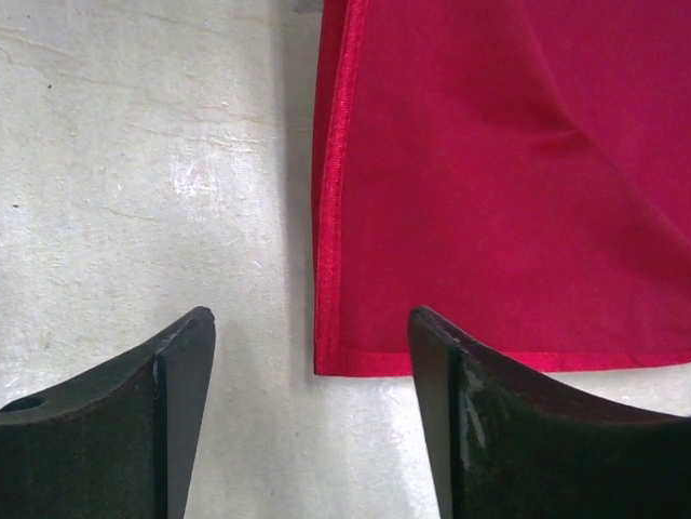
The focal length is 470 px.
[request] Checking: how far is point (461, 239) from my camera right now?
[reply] 7.9 in
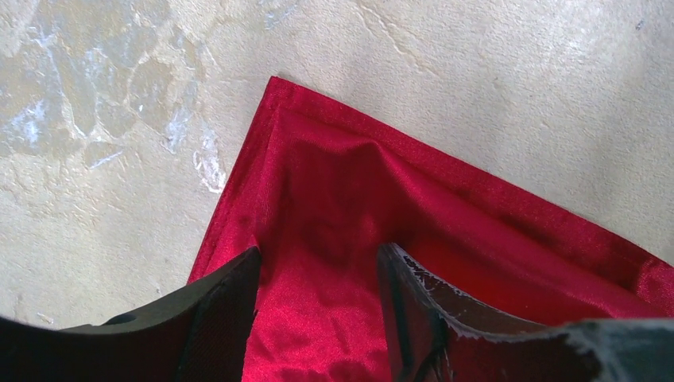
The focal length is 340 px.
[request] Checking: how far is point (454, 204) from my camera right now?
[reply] 5.5 in
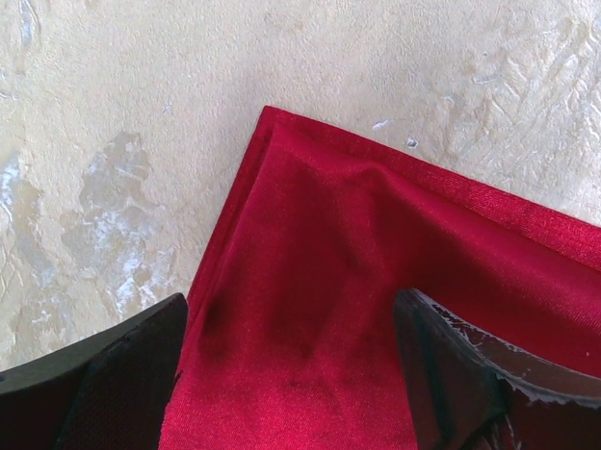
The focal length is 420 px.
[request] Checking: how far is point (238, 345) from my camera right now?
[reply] 6.3 in
